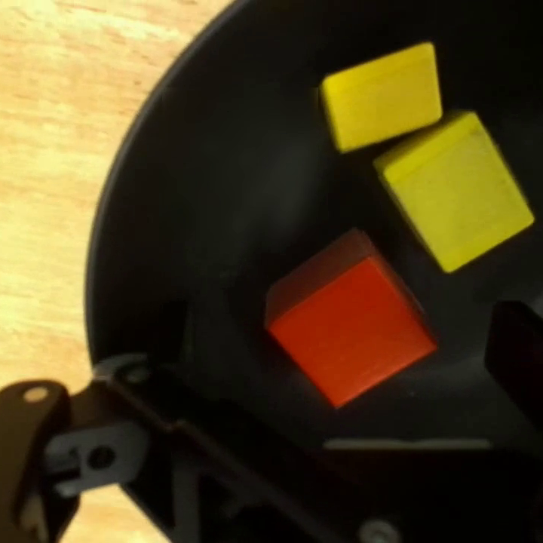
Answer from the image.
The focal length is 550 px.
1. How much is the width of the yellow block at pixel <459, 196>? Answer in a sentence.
The span of the yellow block at pixel <459, 196> from edge to edge is 2.8 cm.
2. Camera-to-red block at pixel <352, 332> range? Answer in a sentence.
Relative to the camera, the red block at pixel <352, 332> sits at a depth of 14.9 cm.
